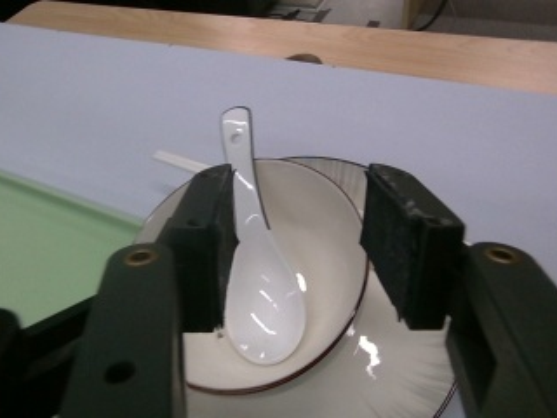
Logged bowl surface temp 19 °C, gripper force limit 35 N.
Input: The point at (437, 21) is less than 400 centimetres from camera, true?
Output: Yes
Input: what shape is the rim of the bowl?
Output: Round
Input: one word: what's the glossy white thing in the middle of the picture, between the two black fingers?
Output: Spoon
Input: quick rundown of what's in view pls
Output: A white spoon rests in a pale, dark-rimmed bowl, which sits on a larger ribbed dish on a pale blue surface. Two black gripper fingers frame it from either side. Part of a flat green item shows at the left, and there's a wooden edge at the back.
Input: Please tell me whether the spoon seen at (255, 262) or the point at (117, 283) is farther from the camera. Reply in plain English.
Output: The spoon seen at (255, 262) lies farther out.
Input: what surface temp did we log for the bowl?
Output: The bowl's logged surface temp is 19 °C.
